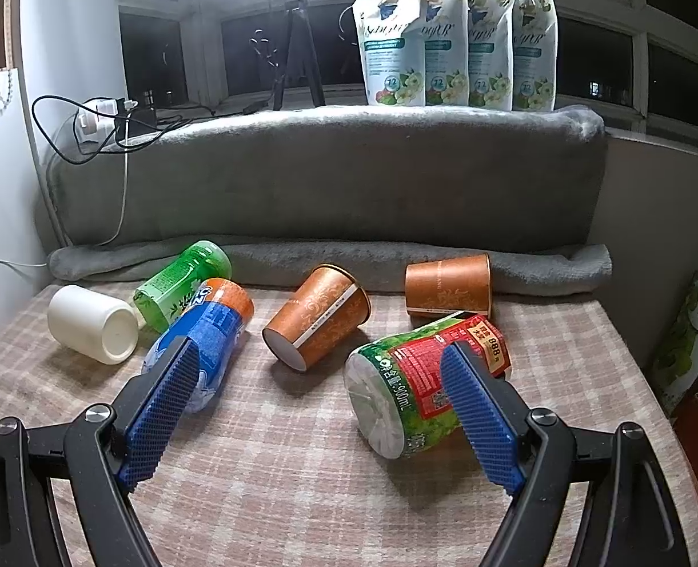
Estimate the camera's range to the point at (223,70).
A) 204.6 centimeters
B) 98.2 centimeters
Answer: B)
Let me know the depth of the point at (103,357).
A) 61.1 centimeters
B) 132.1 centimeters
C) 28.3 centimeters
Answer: C)
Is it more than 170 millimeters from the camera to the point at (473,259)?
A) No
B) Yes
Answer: B)
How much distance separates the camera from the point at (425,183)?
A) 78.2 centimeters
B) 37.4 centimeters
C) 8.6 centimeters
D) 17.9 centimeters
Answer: B)
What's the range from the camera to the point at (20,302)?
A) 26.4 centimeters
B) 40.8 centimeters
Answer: B)
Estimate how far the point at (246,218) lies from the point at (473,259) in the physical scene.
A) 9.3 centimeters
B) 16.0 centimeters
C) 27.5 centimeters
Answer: C)
